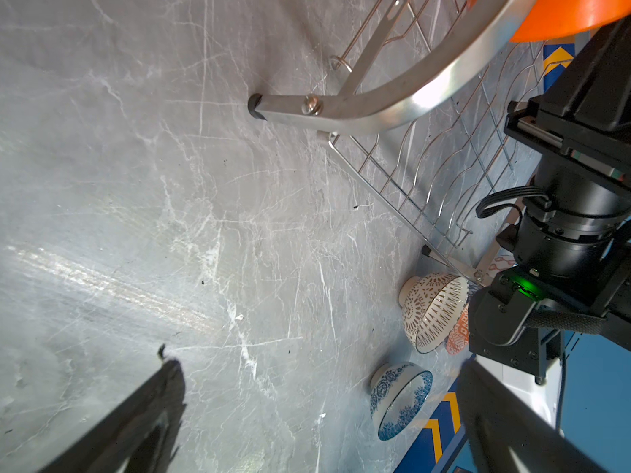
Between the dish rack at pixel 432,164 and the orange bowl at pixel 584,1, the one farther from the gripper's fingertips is the dish rack.
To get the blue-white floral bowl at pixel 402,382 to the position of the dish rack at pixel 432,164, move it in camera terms 2.2 centimeters to the right, 28.5 centimeters up and 5.9 centimeters back.
